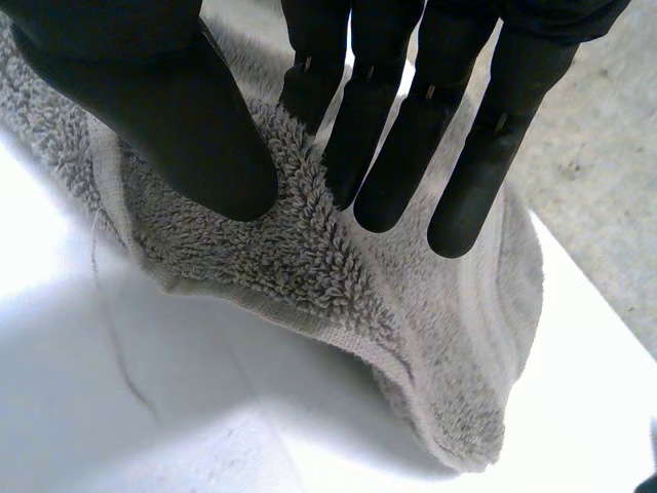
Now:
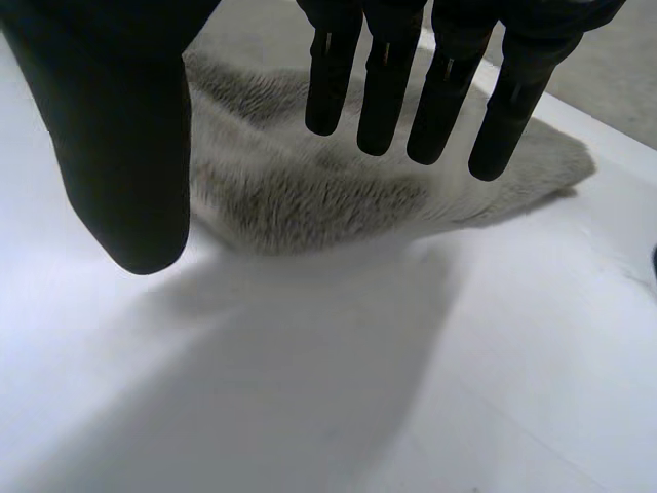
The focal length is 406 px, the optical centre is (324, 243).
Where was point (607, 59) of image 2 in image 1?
[630, 245]
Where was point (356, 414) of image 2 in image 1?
out of view
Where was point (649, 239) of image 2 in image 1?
[631, 478]
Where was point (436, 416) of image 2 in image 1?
out of view
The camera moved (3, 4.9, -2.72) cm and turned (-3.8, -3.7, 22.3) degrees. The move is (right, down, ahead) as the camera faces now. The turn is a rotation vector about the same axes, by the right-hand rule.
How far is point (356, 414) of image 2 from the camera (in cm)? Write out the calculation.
Same point in image 1: out of view, so can't triangulate
Estimated depth ≈ 12.9 cm
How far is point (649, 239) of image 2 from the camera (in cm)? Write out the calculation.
Same point in image 1: (631, 478)
Lens distortion: small
With the camera's turn undone = (631, 478) rotated by (3.8, 3.7, -22.3) degrees = (730, 315)
Disparity in x = 730 − 649 = 81 px
Pixels from centre = 730 − 324 = 406 px
Depth = (focal length × move right − pixels from centre × move ahead) ÷ disparity = (406 × 3 − 406 × (-2.72)) ÷ 81 = (1218 − (-1104.32)) ÷ 81 = 2322.32 ÷ 81 = 28.7 cm
